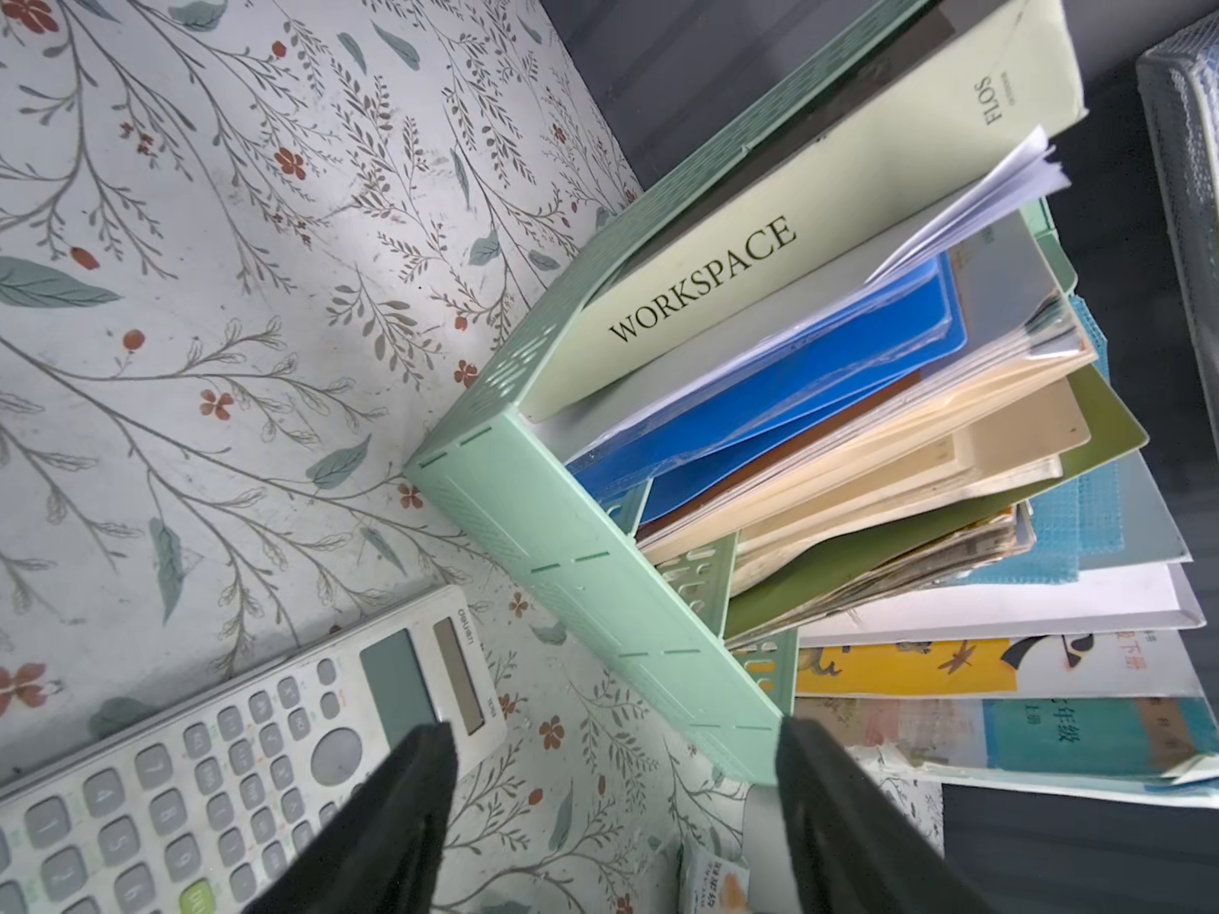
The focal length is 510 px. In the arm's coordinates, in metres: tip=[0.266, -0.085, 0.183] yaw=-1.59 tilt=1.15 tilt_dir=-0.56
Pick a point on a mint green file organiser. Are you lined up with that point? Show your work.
Mint green file organiser: at (590, 569)
Where the gripper would land if it went straight down: (290, 726)
Gap right in the picture ≈ 0.109 m
Gap up in the picture ≈ 0.065 m
Picture right, in the arm's axes = (cos(yaw), sin(yaw)) = (cos(-1.59), sin(-1.59)) = (-0.019, -1.000)
Picture up, in the arm's axes = (-sin(yaw), cos(yaw)) = (1.000, -0.019)
Move = gap right × picture right + gap up × picture up = 0.109 × (-0.019, -1.000) + 0.065 × (1.000, -0.019) = (0.063, -0.110) m
Goal = tip + move = (0.266, -0.085) + (0.063, -0.110) = (0.329, -0.195) m
Distance to move = √(0.063² + (-0.110)²) = 0.127 m
Lined up (within 0.02 m)? 0.127 ≥ 0.02, so no
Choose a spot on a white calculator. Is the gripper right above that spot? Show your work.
White calculator: at (194, 752)
Where the gripper would land if it went straight down: (290, 726)
Gap right in the picture ≈ -0.027 m
Gap up in the picture ≈ -0.007 m
Picture right, in the arm's axes = (cos(yaw), sin(yaw)) = (cos(-1.59), sin(-1.59)) = (-0.019, -1.000)
Picture up, in the arm's axes = (-sin(yaw), cos(yaw)) = (1.000, -0.019)
Move = gap right × picture right + gap up × picture up = -0.027 × (-0.019, -1.000) + (-0.007) × (1.000, -0.019) = (-0.006, 0.027) m
Goal = tip + move = (0.266, -0.085) + (-0.006, 0.027) = (0.260, -0.058) m
Distance to move = √((-0.006)² + 0.027²) = 0.028 m
Lined up (within 0.02 m)? 0.028 ≥ 0.02, so no
